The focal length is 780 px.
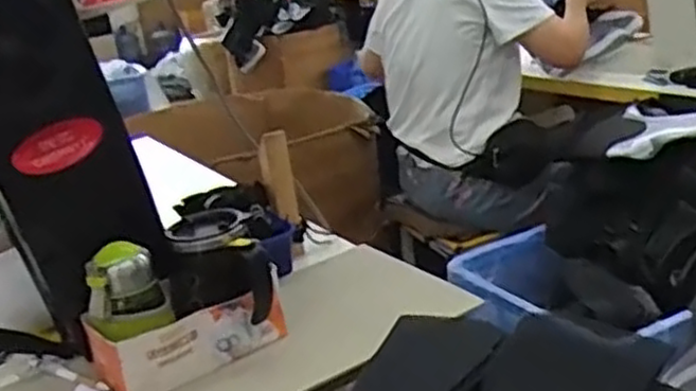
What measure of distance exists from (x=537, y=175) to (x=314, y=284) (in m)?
0.899

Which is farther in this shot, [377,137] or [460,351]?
[377,137]

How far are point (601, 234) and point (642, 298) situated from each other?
0.223 meters

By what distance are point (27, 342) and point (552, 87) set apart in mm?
1536

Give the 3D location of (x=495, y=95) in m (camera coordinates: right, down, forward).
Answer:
(0.335, -0.227, 1.768)

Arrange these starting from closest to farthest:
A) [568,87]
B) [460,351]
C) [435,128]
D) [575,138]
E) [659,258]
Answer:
1. [460,351]
2. [659,258]
3. [575,138]
4. [435,128]
5. [568,87]

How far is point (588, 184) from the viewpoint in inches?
56.30

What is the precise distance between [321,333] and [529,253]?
665mm

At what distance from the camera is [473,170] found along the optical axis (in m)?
1.756

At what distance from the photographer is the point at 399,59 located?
188.7 centimetres

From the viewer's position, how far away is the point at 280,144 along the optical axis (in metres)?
1.050

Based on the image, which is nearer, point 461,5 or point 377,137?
point 461,5

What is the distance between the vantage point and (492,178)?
175.4 centimetres

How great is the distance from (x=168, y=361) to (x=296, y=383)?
0.418 ft

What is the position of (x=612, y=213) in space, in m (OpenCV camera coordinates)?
(0.478, 0.032, 1.389)

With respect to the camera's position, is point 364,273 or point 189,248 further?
point 364,273

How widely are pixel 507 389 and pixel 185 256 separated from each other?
1.261 ft

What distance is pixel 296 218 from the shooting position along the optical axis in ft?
3.483

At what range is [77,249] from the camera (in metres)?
0.858

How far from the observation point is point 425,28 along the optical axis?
182.2cm

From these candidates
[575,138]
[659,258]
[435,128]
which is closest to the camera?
[659,258]

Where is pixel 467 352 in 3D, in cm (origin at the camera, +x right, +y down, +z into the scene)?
(9.4, 12.3, 60.9)

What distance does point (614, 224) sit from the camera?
1.378 metres
